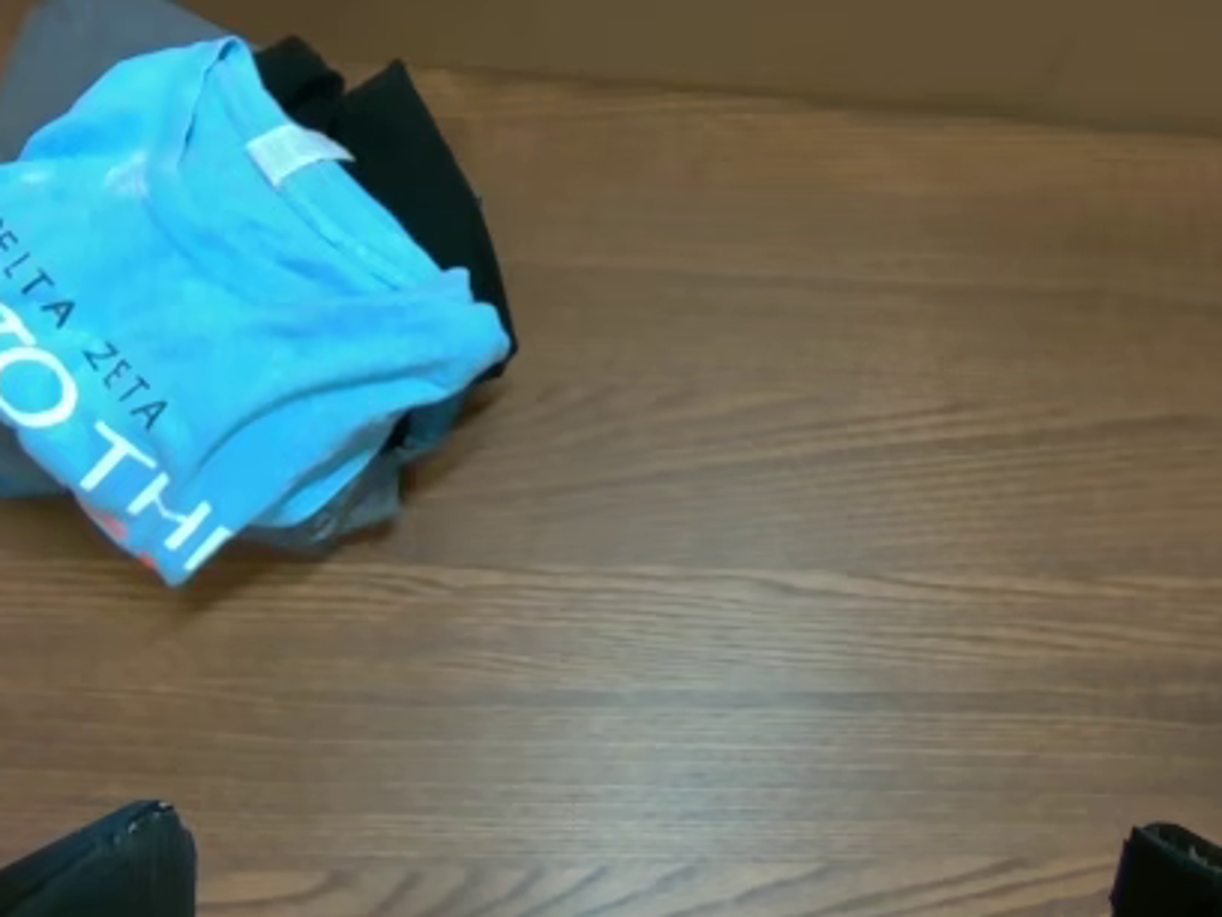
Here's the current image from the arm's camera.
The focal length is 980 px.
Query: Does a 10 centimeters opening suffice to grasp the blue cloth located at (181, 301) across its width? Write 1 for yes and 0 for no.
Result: 0
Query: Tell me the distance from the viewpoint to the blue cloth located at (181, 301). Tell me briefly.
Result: The blue cloth located at (181, 301) appears at a camera distance of 44.2 centimeters.
